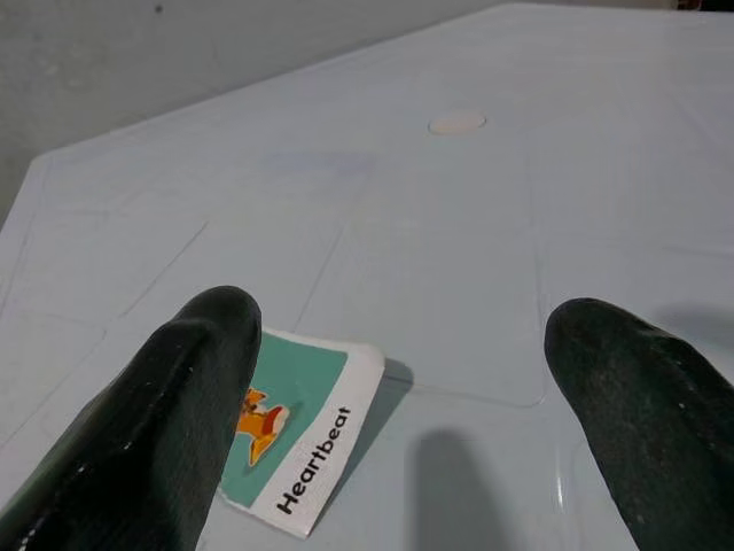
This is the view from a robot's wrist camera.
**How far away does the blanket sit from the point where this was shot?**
I can't see the blanket here.

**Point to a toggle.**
I don't see a toggle.

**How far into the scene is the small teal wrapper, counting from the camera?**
Maybe 6.6 inches.

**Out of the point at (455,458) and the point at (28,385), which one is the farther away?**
the point at (28,385)

